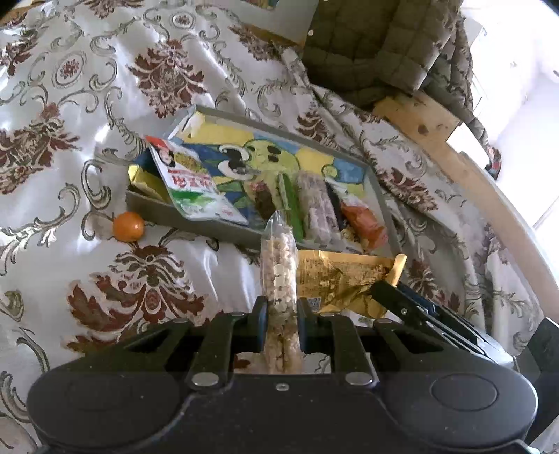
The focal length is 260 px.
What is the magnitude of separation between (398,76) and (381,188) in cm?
33.1

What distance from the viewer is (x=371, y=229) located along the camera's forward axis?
0.343 meters

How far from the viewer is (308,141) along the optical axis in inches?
18.01

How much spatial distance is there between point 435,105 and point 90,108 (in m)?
0.745

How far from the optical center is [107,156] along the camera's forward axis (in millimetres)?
272

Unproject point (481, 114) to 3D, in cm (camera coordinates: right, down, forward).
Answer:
(173.0, -109.7, 157.3)

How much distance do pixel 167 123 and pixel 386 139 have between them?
1.495ft

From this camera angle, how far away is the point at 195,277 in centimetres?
23.1

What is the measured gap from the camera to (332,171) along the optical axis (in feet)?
1.521

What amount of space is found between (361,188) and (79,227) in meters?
0.451

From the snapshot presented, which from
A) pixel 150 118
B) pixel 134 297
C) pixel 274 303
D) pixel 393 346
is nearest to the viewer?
pixel 393 346

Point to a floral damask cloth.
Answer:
[70, 87]

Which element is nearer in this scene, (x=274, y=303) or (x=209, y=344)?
(x=209, y=344)

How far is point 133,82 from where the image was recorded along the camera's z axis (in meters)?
0.336

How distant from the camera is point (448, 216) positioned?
0.362 meters

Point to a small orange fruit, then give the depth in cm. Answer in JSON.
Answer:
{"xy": [128, 226], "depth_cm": 22.7}

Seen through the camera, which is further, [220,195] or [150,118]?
[150,118]

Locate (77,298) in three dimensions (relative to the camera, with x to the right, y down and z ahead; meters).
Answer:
(-0.161, 0.045, 0.155)

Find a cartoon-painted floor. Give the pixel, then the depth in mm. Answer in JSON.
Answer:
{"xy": [270, 159], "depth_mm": 420}

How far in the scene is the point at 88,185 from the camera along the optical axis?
0.740ft
